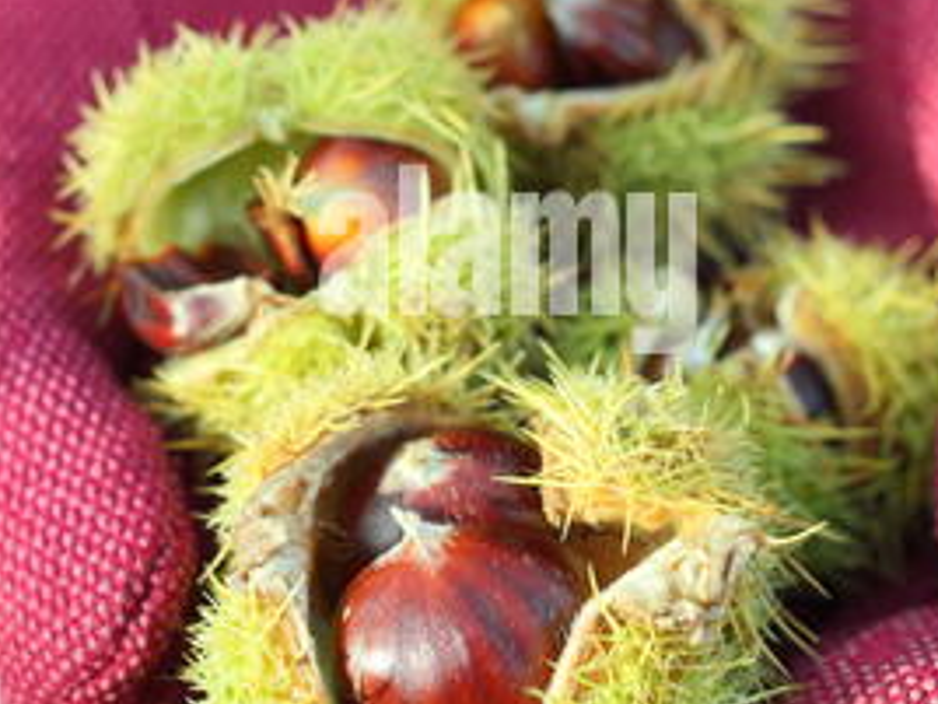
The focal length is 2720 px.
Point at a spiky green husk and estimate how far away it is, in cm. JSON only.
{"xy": [645, 667], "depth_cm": 29.4}
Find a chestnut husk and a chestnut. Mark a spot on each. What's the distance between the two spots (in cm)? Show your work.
Chestnut husk: pixel (607, 663), depth ≈ 29.4 cm
Chestnut: pixel (453, 649), depth ≈ 29.8 cm
Gap in the image plane ≈ 1.7 cm
Depth gap = 29.8 - 29.4 = 0.4 cm
Straight-line distance = √(gap in the image plane² + depth gap²) = √(1.7² + 0.4²) = 1.7 cm
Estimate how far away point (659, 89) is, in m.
0.370
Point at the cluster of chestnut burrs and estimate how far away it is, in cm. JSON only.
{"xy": [502, 453], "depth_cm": 31.4}
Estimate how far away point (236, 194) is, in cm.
34.9
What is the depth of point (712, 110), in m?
0.375
